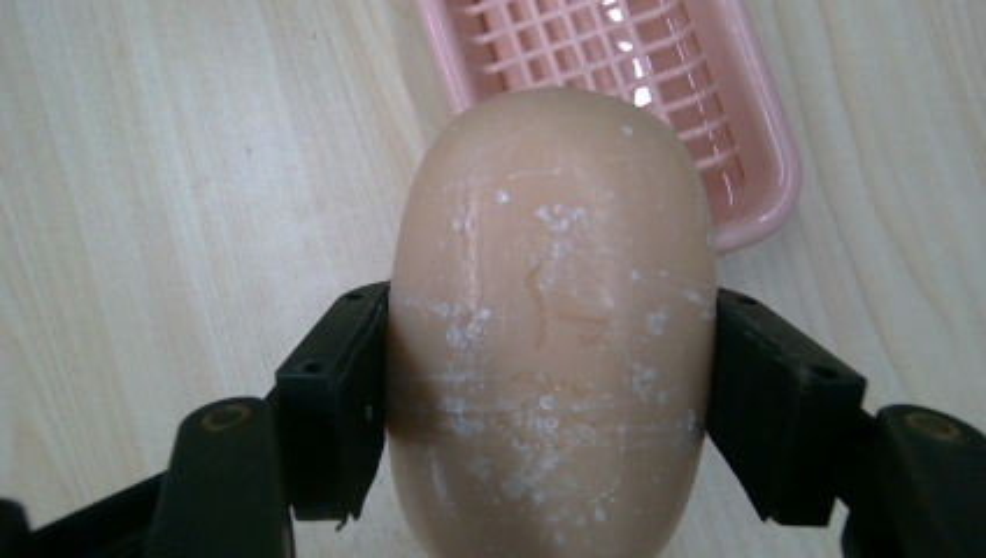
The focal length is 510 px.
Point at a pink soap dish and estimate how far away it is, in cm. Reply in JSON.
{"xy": [661, 52], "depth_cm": 15.2}
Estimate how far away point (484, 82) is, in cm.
14.8
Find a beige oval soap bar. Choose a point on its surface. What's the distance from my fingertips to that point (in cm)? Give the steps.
Where the fingertips would meet: pixel (532, 308), depth ≈ 11.2 cm
Beige oval soap bar: pixel (552, 326), depth ≈ 7.2 cm
Ahead = object depth - fingertip depth = 7.2 - 11.2 = -4.0 cm
Right of the fingertips ≈ 0.0 cm
Down from the fingertips ≈ 0.0 cm
Distance = sqrt(ahead^2 + right^2 + down^2) = sqrt((-4.0)^2 + 0.0^2 + 0.0^2) = 4.0 cm
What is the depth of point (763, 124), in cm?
13.7
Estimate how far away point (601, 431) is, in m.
0.072
